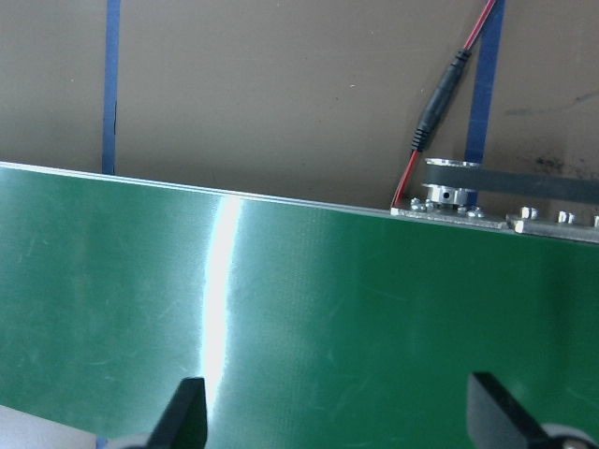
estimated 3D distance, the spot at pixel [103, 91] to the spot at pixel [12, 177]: 3.5 inches
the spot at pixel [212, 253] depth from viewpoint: 8.7 inches
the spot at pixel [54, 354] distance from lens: 10.0 inches
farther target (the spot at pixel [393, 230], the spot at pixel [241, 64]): The spot at pixel [241, 64]
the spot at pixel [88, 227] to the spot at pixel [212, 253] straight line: 3.0 inches
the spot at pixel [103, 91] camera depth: 11.9 inches
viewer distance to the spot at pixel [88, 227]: 9.4 inches
